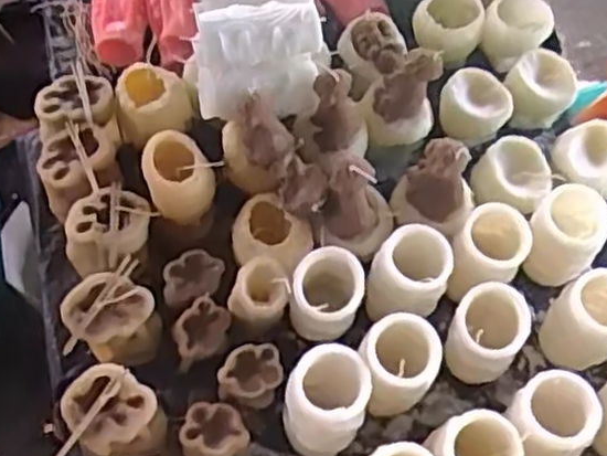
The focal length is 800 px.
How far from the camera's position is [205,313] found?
2.275 ft

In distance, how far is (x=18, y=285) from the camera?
1.254 metres

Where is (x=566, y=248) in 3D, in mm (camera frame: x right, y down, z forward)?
(230, 18, 705)

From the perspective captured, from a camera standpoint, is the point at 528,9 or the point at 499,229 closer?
the point at 499,229

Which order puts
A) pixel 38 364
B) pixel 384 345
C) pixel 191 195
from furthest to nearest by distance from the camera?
pixel 38 364 → pixel 191 195 → pixel 384 345

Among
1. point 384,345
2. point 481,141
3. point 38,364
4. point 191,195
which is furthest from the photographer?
point 38,364

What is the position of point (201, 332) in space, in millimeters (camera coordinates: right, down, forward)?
(-87, 88, 695)

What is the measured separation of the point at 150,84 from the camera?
76.3 centimetres

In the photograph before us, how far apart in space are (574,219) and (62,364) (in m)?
0.468

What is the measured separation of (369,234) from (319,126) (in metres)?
0.114

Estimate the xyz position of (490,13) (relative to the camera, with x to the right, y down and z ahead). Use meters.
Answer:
(0.200, -0.229, 0.842)

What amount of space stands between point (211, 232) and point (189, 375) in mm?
138

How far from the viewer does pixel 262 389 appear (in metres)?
0.671

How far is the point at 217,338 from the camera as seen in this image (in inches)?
27.50

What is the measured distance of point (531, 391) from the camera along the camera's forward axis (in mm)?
631

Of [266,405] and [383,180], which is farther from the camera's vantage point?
[383,180]

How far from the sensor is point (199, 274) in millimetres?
705

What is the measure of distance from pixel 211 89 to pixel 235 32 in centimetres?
6.1

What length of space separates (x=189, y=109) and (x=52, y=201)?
0.153m

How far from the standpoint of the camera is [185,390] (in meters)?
0.727

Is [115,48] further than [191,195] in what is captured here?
Yes

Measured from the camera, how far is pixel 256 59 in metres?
0.707

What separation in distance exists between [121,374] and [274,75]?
290 millimetres
